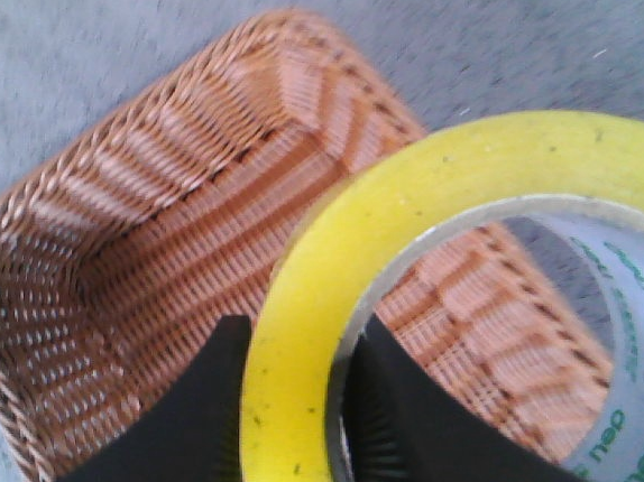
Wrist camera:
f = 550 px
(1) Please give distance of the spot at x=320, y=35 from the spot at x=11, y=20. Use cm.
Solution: Approximately 24.4 centimeters
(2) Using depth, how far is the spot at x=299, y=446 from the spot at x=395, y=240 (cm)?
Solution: Approximately 3.8 centimeters
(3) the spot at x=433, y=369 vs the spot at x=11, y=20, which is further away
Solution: The spot at x=11, y=20
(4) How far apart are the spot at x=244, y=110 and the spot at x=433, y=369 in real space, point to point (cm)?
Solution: Approximately 17.1 centimeters
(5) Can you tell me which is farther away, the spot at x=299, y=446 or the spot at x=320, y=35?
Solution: The spot at x=320, y=35
